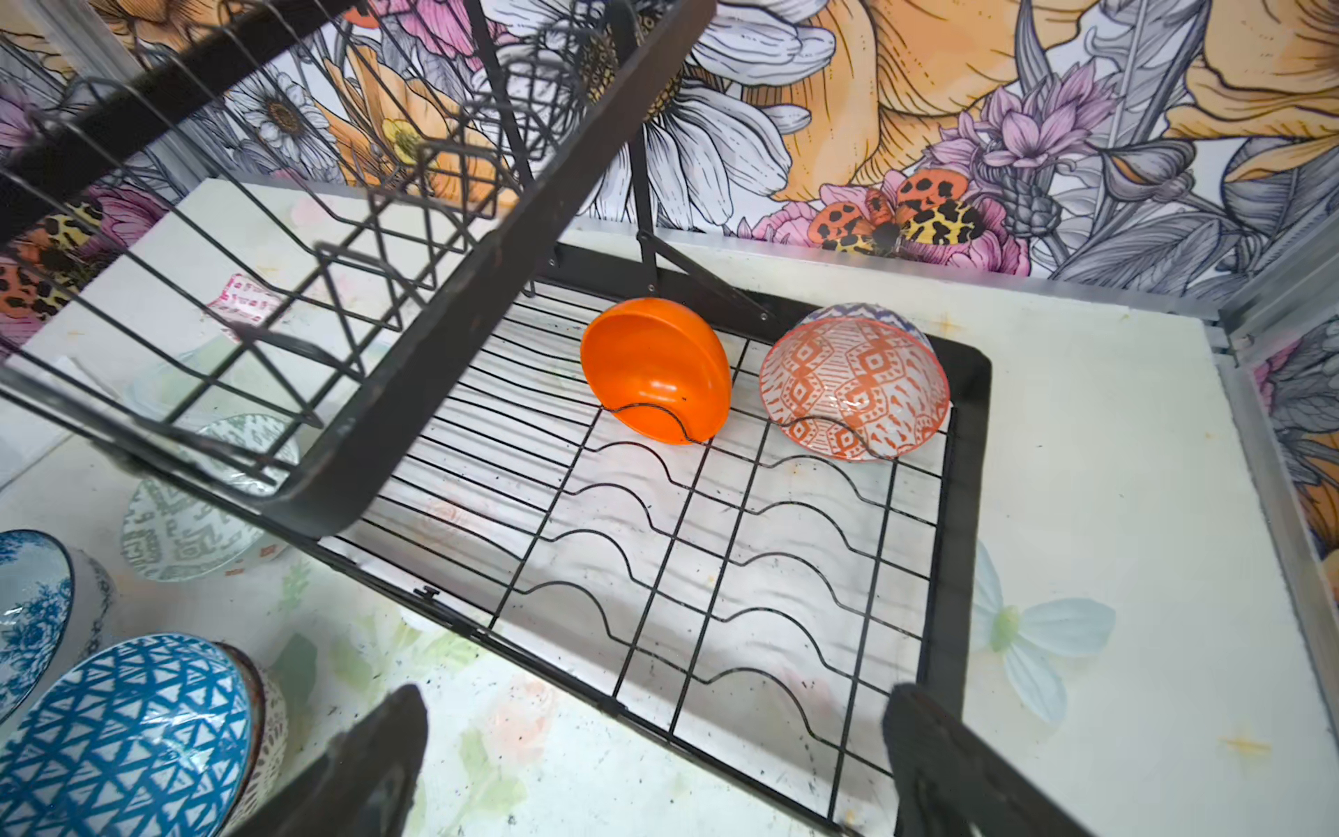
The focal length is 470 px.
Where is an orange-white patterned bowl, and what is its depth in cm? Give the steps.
Pixel: (853, 385)
Edges: (800, 323), (911, 450)
Span in pixels = sqrt((911 - 800)**2 + (450 - 323)**2) = 169 px
Physical span ~ 11.2 cm
Distance = focal length * physical span / span in pixels = 470 * 11.2 / 169 = 31.1 cm
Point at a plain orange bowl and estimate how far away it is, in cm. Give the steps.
Pixel: (653, 353)
Edges: (599, 316), (724, 422)
Span in pixels = sqrt((724 - 599)**2 + (422 - 316)**2) = 164 px
Physical span ~ 10.7 cm
Distance = focal length * physical span / span in pixels = 470 * 10.7 / 164 = 30.7 cm
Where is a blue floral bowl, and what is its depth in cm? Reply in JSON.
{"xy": [127, 754], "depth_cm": 25.9}
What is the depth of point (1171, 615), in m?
0.295
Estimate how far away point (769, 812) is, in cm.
26.3
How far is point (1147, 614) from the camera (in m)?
0.296
